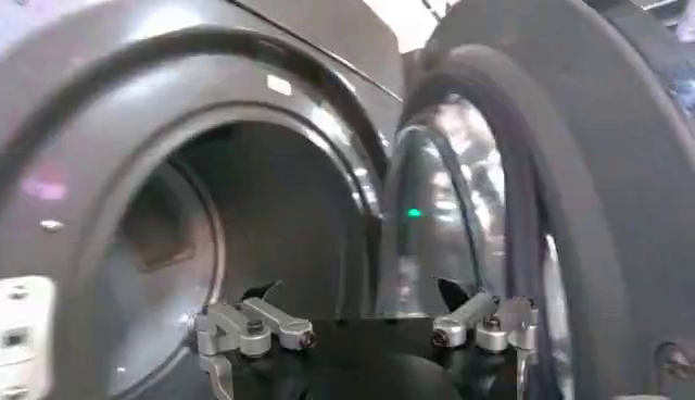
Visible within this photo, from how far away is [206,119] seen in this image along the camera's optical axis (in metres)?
0.372

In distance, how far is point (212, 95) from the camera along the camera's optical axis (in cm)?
37.4

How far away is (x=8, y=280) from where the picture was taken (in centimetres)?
23.2

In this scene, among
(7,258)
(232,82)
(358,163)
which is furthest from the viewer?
(358,163)

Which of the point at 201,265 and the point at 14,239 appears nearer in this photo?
the point at 14,239

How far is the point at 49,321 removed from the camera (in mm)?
249

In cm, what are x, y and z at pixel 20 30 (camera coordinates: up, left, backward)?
(11.6, 21.9, -23.9)

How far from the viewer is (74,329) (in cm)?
26.2

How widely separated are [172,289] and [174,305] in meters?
0.046

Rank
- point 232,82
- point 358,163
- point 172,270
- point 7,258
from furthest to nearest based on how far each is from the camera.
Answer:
point 172,270, point 358,163, point 232,82, point 7,258

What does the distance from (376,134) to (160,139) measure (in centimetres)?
35.3

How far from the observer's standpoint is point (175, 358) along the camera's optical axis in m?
0.937

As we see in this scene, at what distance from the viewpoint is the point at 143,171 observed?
12.31 inches

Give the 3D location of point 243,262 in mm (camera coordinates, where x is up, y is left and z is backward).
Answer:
(-163, 295, -1009)

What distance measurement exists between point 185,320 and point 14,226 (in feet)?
2.819

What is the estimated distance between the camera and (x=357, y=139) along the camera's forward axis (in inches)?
22.58

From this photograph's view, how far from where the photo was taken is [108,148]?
286mm

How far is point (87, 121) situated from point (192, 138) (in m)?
0.098

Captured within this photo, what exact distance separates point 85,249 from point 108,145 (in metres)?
0.084

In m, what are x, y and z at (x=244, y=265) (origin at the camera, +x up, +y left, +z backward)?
(-0.172, 0.292, -1.010)

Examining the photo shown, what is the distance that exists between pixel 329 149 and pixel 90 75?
318mm

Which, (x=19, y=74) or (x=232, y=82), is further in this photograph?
(x=232, y=82)

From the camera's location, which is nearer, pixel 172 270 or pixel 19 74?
pixel 19 74
